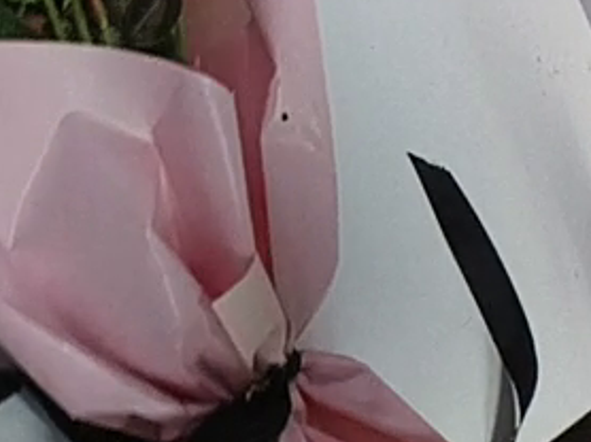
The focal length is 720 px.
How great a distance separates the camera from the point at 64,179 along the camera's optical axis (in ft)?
0.72

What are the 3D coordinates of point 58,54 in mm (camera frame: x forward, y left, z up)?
(218, 75, 54)

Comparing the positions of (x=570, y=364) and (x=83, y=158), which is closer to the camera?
(x=83, y=158)

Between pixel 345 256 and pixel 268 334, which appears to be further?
pixel 345 256

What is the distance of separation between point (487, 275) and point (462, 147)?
8.4 cm

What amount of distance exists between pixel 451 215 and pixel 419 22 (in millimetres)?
135

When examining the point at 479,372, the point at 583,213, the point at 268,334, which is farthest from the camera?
the point at 583,213

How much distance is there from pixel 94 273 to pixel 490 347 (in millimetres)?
283

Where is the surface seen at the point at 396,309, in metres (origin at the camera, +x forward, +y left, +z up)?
(0.381, -0.054, -0.047)

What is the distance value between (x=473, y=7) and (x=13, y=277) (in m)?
0.42

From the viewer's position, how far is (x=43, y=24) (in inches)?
9.57

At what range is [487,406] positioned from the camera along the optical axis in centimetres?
41.3

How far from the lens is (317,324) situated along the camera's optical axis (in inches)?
13.50

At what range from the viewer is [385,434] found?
27.3cm

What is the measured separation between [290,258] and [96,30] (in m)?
0.11

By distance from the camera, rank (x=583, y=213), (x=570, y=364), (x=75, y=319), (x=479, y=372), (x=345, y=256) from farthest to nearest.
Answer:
1. (x=583, y=213)
2. (x=570, y=364)
3. (x=479, y=372)
4. (x=345, y=256)
5. (x=75, y=319)

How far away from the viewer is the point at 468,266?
16.90 inches

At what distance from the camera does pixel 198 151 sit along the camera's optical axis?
24.5cm

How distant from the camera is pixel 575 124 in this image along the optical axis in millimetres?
587

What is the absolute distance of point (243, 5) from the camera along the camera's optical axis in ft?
0.90

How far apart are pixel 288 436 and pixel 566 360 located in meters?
0.32

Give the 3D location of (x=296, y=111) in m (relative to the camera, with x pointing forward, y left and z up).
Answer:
(0.271, -0.001, 0.041)
